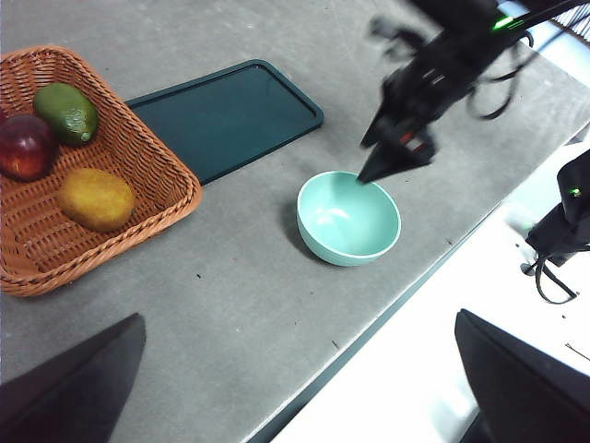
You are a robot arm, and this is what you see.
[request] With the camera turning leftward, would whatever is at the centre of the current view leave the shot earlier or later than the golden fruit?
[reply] earlier
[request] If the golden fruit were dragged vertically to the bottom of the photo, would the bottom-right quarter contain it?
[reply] no
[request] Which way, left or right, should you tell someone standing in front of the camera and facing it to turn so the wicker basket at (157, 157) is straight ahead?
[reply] right
